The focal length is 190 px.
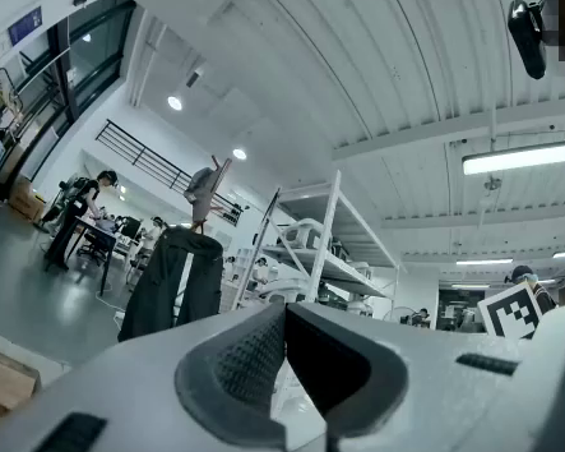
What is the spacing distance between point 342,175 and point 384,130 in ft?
2.73

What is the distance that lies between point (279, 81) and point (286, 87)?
0.09m

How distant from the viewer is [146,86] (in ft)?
13.18

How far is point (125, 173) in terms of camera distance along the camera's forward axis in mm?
4475

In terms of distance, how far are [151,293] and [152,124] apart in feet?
21.48

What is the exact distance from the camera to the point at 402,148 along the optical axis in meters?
1.67

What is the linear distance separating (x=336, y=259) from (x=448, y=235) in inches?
140.61

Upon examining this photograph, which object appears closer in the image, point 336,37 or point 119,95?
point 336,37

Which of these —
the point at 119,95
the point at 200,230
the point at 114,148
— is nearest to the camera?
the point at 200,230

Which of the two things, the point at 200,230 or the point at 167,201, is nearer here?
the point at 200,230

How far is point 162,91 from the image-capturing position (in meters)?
4.21

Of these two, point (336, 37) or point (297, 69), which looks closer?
point (336, 37)

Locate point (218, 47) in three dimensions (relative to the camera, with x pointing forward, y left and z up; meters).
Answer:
(1.151, 0.526, 1.447)

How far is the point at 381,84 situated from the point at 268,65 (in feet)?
3.34

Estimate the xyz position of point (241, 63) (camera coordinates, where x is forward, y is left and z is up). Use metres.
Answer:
(1.306, 0.354, 1.397)

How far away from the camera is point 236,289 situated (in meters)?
2.64

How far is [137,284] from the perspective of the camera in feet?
1.91

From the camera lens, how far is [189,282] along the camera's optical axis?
2.283 feet

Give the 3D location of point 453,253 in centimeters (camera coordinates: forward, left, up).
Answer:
(375.4, -411.7, -74.0)

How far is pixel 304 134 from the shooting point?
196.6cm

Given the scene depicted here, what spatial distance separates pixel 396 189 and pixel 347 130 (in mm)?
1247

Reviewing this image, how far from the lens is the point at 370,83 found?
1.31 metres

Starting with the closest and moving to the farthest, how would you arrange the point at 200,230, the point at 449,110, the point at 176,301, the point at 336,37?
the point at 176,301 < the point at 200,230 < the point at 336,37 < the point at 449,110
